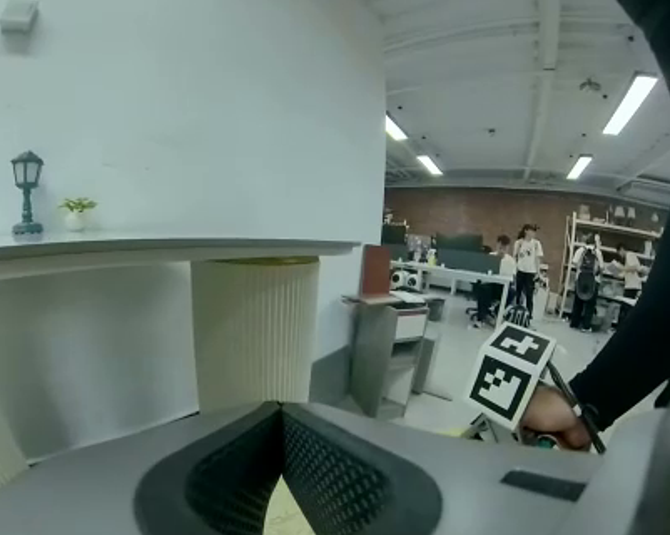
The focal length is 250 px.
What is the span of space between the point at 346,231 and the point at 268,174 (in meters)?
0.597

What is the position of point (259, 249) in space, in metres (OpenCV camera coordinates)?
(-0.094, -0.023, 0.305)

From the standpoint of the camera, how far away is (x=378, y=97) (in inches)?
58.83

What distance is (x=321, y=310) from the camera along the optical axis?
129.4 cm

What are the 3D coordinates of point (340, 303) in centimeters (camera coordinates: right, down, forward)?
(3.1, 20.5, 143.8)

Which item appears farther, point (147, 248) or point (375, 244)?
point (375, 244)

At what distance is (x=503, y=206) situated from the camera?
4640mm

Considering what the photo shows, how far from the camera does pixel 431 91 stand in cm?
246.1

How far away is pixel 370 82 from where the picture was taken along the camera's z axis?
55.08 inches

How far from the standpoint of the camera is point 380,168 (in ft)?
5.229

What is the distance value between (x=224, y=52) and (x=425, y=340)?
5.950 feet

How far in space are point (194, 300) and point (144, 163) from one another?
1.389ft

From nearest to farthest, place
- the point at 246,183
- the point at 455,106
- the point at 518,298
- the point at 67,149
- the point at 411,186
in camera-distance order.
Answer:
the point at 67,149 < the point at 246,183 < the point at 455,106 < the point at 518,298 < the point at 411,186

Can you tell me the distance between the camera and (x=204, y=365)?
1.491 ft

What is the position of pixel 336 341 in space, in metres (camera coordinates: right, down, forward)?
(0.017, 0.441, 1.467)

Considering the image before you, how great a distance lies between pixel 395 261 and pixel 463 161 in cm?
267.9

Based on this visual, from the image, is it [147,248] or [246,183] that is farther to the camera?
[246,183]

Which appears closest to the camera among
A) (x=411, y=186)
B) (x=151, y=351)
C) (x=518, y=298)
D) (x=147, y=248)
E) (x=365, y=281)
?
(x=147, y=248)

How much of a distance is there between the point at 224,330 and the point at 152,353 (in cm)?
41.4

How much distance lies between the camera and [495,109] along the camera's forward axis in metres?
2.591

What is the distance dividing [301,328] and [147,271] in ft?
1.565

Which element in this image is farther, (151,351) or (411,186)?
(411,186)

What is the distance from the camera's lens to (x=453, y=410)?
59.53 inches
